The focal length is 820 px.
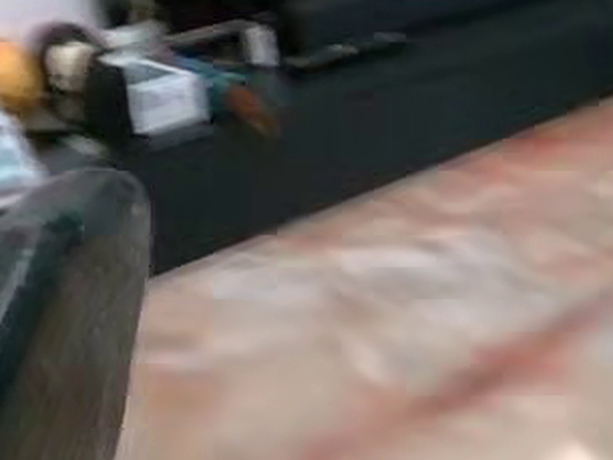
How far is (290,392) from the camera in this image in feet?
0.884

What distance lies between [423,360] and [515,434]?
0.048 metres

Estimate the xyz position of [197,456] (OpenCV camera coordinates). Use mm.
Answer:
(-33, 69, 247)

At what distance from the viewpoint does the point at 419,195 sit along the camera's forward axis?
0.393 meters

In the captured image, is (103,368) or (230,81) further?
(230,81)

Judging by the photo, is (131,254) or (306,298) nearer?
(131,254)

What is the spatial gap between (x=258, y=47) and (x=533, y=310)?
970mm

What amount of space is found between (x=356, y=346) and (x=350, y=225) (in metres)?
0.098

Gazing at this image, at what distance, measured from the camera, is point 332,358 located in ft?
0.930

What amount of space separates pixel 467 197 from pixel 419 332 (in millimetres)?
112

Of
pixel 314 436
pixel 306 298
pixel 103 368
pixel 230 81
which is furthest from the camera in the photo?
pixel 230 81

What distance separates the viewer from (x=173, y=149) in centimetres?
97.6

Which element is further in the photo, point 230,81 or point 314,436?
point 230,81

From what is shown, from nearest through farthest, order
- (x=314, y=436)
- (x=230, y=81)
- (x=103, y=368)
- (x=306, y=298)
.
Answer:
(x=103, y=368) < (x=314, y=436) < (x=306, y=298) < (x=230, y=81)

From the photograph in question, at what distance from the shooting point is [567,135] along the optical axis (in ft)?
1.417

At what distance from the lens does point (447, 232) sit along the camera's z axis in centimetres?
35.4

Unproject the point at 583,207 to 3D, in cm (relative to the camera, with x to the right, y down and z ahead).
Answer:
(12.2, -1.0, 35.6)

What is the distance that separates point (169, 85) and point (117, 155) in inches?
4.23

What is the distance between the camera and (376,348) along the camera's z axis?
0.933 ft

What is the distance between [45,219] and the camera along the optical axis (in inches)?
3.01

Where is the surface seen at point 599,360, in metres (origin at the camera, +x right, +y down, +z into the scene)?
(0.094, 0.042, 0.259)

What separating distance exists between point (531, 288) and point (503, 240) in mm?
41

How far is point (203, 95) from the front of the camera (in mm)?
1024
